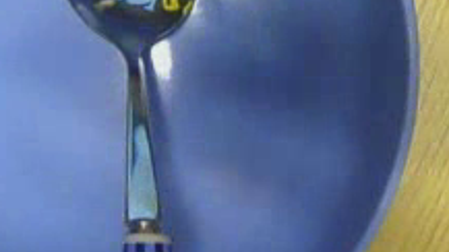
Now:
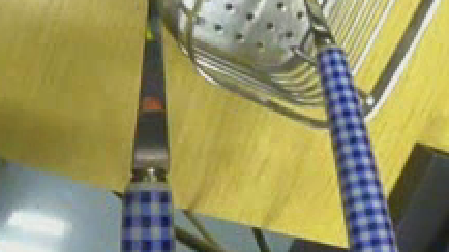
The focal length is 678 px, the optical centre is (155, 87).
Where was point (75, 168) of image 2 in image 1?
out of view
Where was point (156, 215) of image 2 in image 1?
moved
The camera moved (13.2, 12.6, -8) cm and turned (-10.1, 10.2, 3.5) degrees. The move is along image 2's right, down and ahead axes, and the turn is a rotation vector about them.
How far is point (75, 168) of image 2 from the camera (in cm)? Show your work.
Match in image 1: out of view, so can't triangulate
Depth: about 32.8 cm
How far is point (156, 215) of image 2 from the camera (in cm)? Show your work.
Match in image 1: it moved, so can't triangulate
Depth: about 14.4 cm
